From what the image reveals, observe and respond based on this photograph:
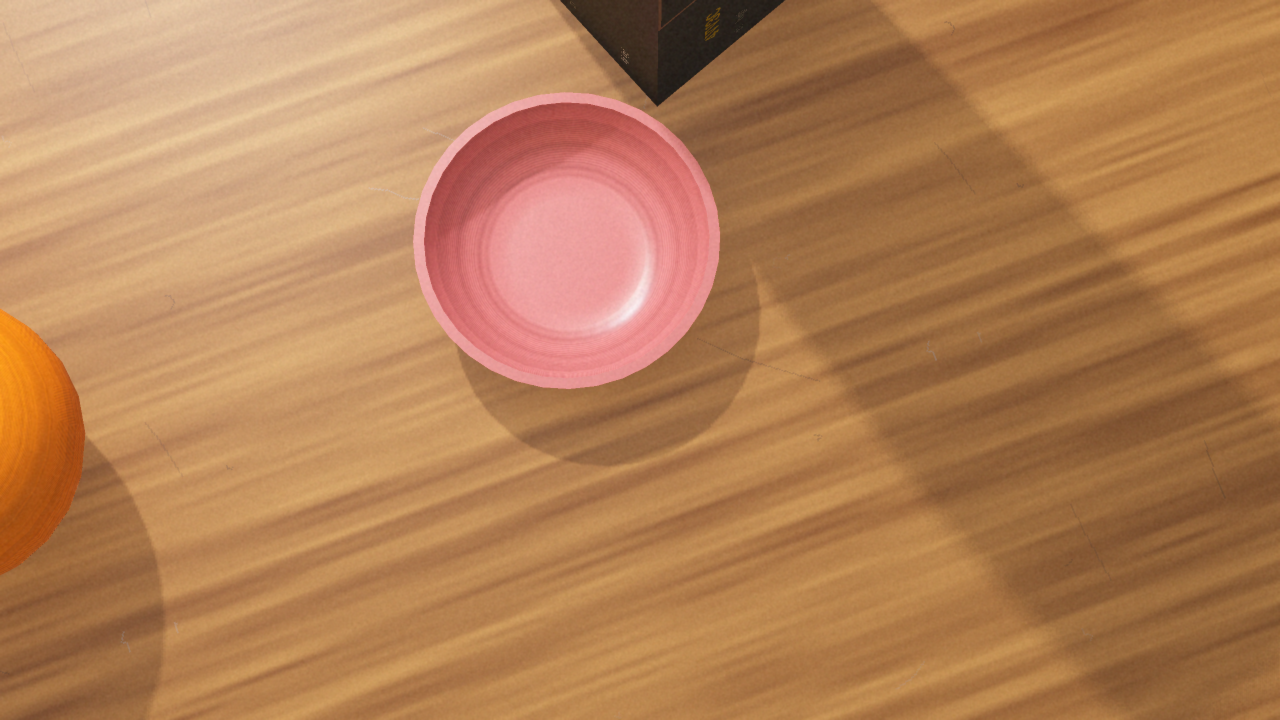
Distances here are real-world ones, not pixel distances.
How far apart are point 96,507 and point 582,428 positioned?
13.9 cm

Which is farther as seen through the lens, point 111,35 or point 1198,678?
point 111,35

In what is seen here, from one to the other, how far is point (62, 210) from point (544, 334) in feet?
0.477

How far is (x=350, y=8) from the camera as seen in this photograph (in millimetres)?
680

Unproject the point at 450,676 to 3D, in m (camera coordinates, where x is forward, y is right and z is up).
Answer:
(0.638, -0.053, -0.088)

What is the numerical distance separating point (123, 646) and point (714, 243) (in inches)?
7.84

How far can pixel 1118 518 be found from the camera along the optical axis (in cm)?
64.7

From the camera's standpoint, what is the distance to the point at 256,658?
0.639m

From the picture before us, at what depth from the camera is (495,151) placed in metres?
0.657

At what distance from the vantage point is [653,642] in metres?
0.640

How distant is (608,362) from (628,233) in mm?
42

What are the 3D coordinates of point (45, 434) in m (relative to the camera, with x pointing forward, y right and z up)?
(0.597, -0.154, -0.019)

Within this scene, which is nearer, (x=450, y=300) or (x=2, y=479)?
(x=2, y=479)

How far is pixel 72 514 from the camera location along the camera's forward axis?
648mm

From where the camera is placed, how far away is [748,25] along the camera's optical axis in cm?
67.2

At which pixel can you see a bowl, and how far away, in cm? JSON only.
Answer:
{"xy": [566, 240], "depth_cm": 66.0}

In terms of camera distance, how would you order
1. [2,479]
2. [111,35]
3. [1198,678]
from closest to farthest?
[2,479] → [1198,678] → [111,35]

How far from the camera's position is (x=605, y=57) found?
2.218 ft
